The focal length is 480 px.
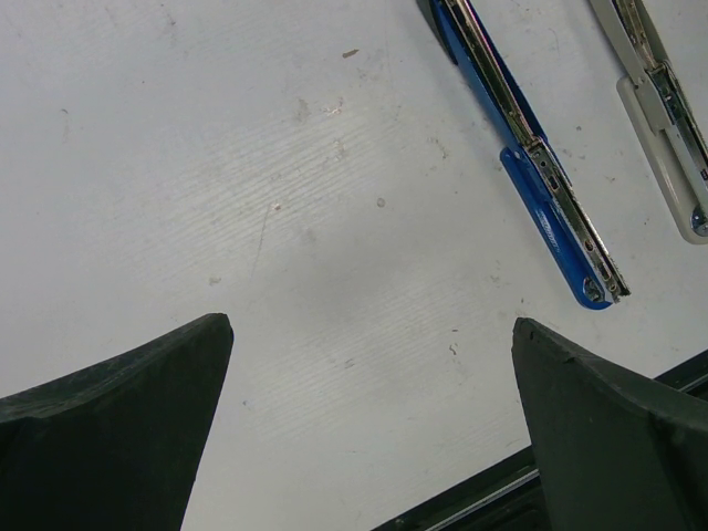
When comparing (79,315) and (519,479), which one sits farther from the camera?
(519,479)

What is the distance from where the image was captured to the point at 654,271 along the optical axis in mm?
382

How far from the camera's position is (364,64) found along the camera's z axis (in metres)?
0.351

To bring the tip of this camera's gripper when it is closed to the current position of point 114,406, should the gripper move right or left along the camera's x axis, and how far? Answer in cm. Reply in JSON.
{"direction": "left", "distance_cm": 4.9}

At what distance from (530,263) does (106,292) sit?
0.324m

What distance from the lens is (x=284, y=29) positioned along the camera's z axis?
0.346 m

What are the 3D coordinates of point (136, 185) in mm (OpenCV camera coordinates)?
(-155, -57, 354)

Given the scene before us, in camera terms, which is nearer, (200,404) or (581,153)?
(200,404)

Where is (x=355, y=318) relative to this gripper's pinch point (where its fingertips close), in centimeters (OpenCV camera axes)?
(-0.3, 2.2, 22.5)

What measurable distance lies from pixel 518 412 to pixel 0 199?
0.422 metres

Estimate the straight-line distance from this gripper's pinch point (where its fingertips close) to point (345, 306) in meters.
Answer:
0.224

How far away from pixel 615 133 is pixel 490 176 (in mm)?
108

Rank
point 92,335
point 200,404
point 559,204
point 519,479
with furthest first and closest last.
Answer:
point 519,479 > point 92,335 > point 559,204 > point 200,404

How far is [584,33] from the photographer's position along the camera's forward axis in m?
0.356

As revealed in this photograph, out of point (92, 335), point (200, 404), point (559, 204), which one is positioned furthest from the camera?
point (92, 335)

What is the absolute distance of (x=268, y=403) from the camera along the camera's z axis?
37.8 cm

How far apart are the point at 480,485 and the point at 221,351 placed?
1.096 ft

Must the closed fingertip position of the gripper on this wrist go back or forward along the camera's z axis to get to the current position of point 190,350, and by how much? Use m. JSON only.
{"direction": "back", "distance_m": 0.027}

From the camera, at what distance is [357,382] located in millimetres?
380

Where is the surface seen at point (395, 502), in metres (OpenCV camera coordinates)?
(0.035, 0.198, 0.395)

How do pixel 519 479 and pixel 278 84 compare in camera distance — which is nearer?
pixel 278 84

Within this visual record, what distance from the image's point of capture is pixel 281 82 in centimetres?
35.0

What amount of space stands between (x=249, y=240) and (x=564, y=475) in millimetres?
295

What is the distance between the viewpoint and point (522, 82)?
358mm

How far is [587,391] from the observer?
90 millimetres

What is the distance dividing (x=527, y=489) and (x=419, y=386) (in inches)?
5.41

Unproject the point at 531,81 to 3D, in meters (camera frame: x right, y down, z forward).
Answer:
(0.136, -0.141, 0.358)
